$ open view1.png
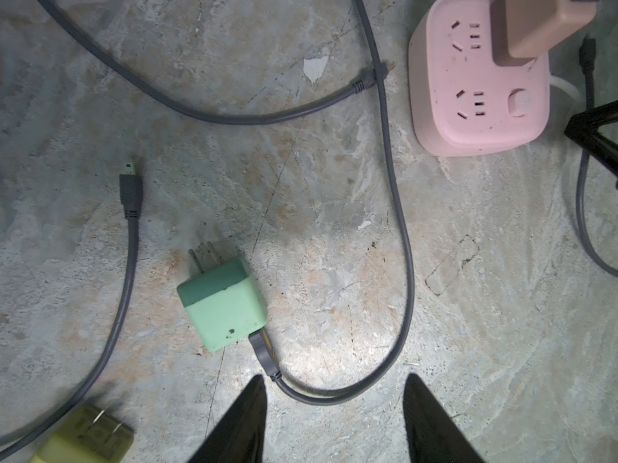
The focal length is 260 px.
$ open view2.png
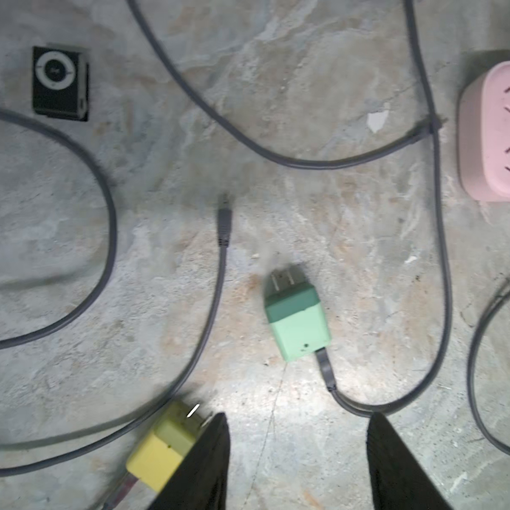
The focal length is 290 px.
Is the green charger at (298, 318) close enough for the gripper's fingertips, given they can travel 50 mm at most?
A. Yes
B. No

B.

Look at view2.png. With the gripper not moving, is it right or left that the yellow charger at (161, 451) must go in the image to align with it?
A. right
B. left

A.

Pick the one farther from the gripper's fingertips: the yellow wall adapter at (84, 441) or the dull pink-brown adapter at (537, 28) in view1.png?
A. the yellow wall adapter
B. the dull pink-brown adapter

B.

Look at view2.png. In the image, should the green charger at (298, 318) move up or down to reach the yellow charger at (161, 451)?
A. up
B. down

B.

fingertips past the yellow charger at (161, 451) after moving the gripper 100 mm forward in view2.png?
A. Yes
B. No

A.

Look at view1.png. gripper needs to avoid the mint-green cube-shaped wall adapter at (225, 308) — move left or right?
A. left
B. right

B.

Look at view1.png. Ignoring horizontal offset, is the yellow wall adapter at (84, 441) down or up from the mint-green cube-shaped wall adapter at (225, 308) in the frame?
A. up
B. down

B.

